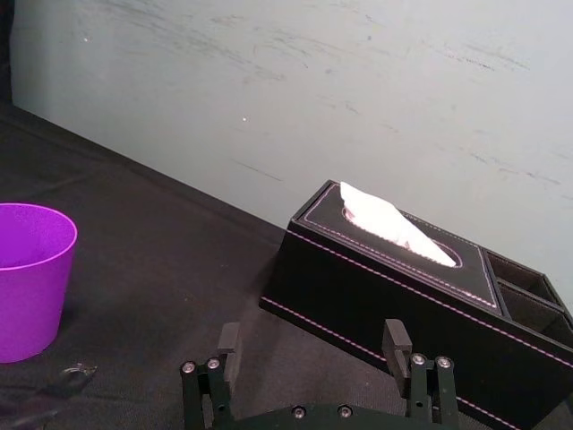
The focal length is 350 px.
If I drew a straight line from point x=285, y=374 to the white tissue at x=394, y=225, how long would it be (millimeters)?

Approximately 152 mm.

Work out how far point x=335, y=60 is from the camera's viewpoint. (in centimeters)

Around 59.7 cm.

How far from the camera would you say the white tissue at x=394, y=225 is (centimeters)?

The white tissue at x=394, y=225 sits about 30.5 cm away.

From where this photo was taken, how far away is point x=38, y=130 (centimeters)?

It's 47.4 cm away.

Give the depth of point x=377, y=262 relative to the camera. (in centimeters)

26.5 cm, roughly.

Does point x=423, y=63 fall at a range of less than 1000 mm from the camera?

Yes

